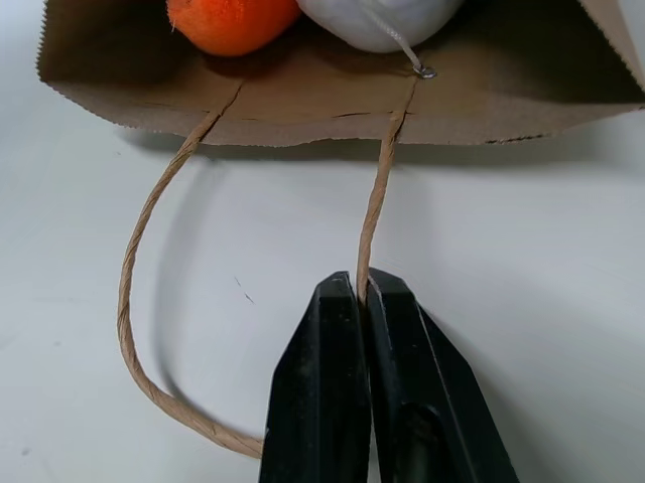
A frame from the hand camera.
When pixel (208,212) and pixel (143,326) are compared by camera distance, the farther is pixel (208,212).
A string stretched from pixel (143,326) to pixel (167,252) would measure 2.5 centimetres.
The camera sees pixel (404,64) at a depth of 13.5 centimetres.
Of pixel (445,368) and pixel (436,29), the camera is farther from pixel (436,29).
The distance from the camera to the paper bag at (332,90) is 13.8 centimetres.
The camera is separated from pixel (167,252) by 12.6 centimetres.
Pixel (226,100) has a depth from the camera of 14.4 centimetres.
